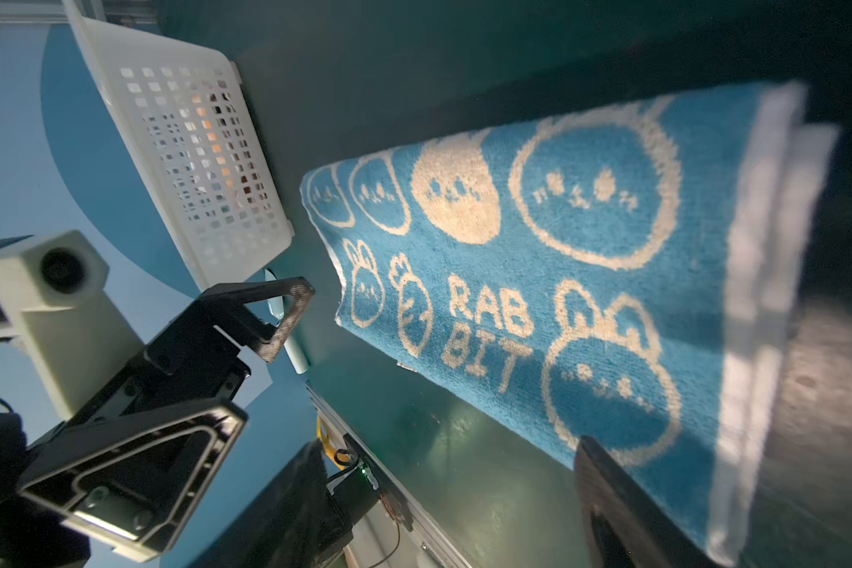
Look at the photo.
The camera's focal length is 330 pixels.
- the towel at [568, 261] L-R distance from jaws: right: 4.4 centimetres
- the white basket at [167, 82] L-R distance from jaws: left: 23.3 centimetres
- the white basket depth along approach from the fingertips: 26.2 centimetres
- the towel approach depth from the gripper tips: 3.9 centimetres
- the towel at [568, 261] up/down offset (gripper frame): up: 4.0 centimetres
